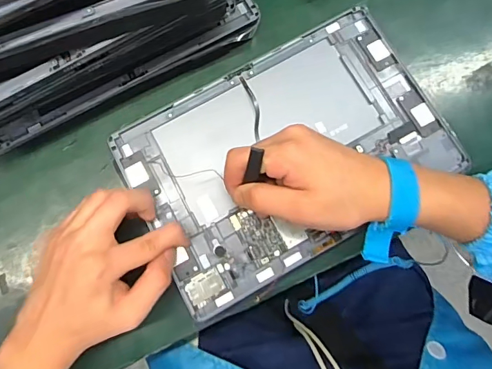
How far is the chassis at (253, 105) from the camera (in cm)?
35.2
